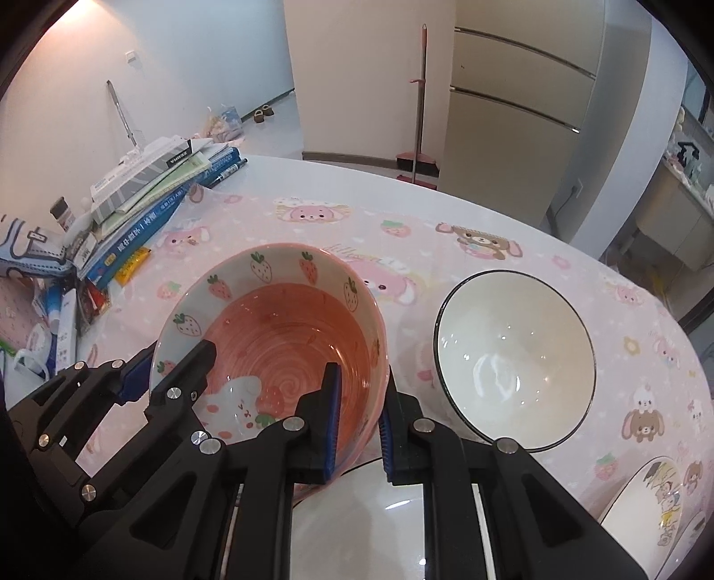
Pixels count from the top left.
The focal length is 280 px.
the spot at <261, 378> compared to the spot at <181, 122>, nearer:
the spot at <261, 378>
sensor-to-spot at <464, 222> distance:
0.28 m
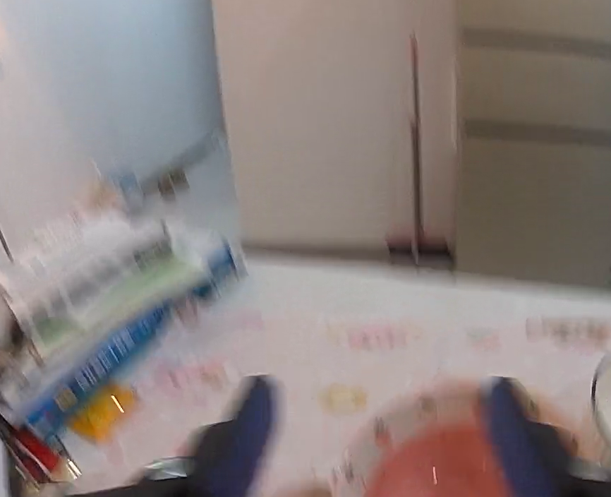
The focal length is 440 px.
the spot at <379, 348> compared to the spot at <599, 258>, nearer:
the spot at <379, 348>
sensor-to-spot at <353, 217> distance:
1.79 m
